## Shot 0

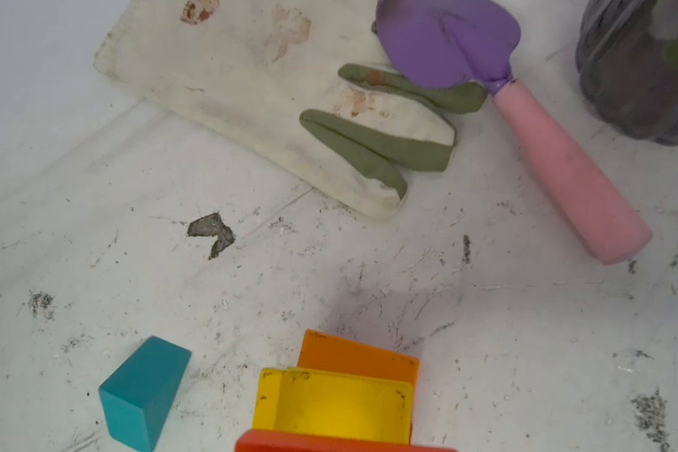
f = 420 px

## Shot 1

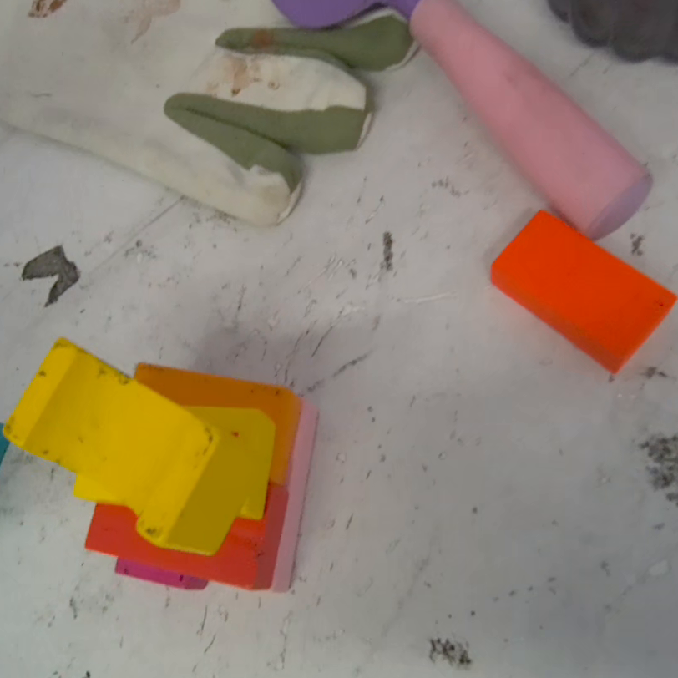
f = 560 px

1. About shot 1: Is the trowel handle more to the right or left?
right
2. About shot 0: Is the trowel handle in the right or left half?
right
